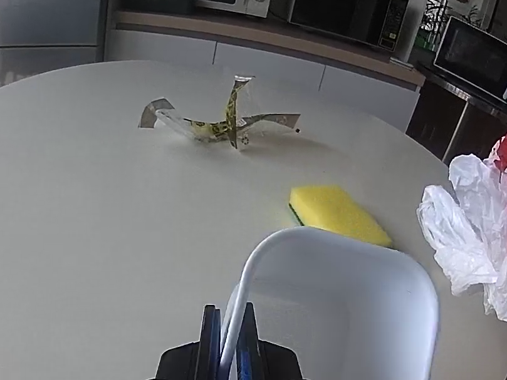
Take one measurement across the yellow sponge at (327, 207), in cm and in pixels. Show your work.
Physical size: about 8.2 cm
Endpoints: (290, 197), (375, 220)
Size in the image = sqrt((375 - 290)^2 + (220 - 197)^2) = 88 px
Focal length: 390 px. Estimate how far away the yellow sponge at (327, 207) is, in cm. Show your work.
Distance = focal length * physical size / size in the image = 390 * 8.2 / 88 = 36.3 cm
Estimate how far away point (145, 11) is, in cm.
122.7
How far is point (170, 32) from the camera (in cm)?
122.8
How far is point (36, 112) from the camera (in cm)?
46.5
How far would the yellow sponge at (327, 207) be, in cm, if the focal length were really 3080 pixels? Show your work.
Distance = focal length * physical size / size in the image = 3080 * 8.2 / 88 = 287.0 cm
